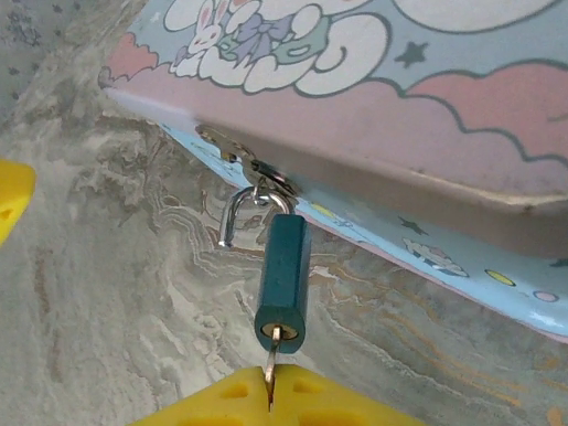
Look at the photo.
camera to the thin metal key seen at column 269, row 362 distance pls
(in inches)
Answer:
3.4 in.
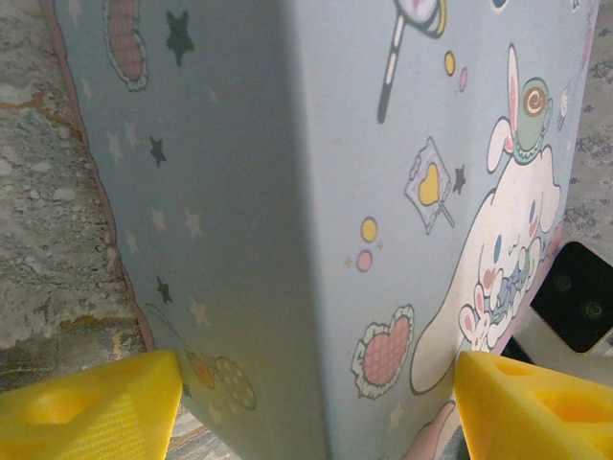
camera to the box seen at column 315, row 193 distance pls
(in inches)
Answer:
2.0 in.
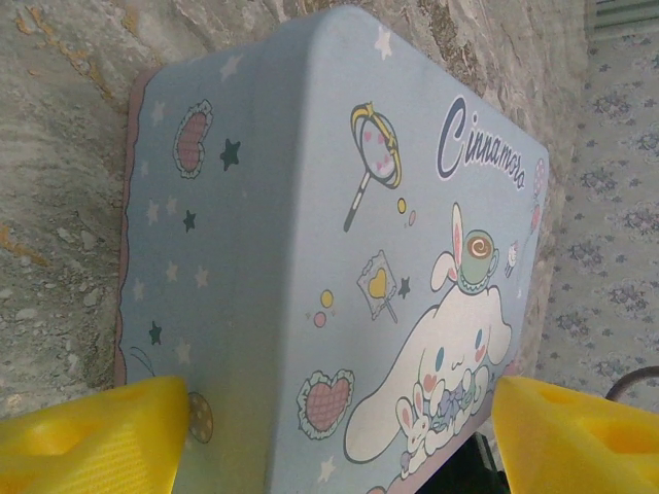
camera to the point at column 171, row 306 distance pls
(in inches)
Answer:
4.0 in.
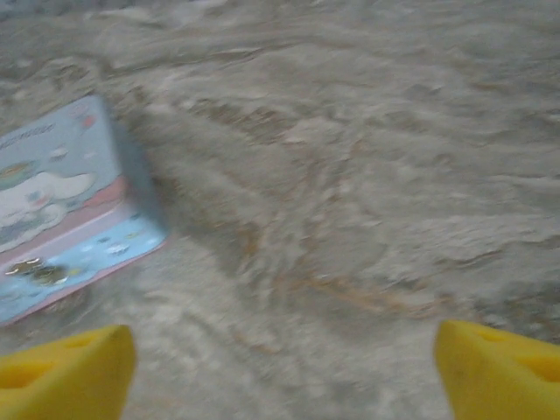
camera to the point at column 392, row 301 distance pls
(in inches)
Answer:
9.5 in.
